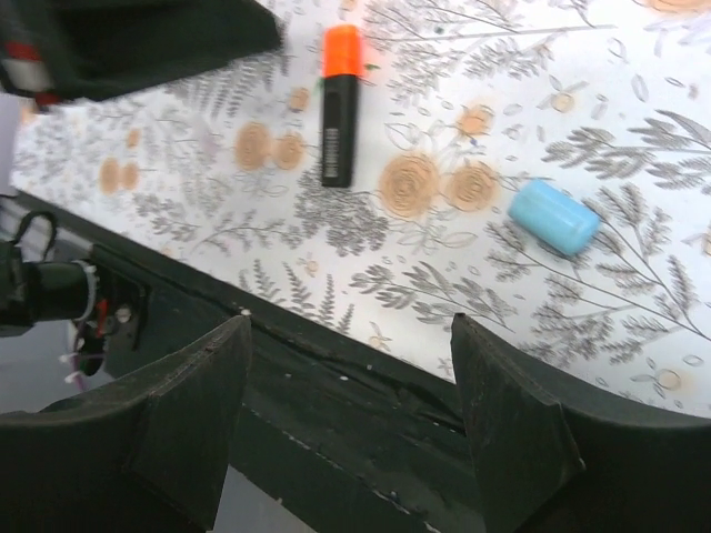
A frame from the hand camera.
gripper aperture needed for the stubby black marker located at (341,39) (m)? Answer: 0.024 m.
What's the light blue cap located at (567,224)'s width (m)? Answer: 0.024 m.
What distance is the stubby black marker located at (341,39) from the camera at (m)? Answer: 0.288 m.
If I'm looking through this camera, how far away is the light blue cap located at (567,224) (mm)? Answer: 211 mm.
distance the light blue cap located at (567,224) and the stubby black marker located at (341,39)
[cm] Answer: 18.9 cm.
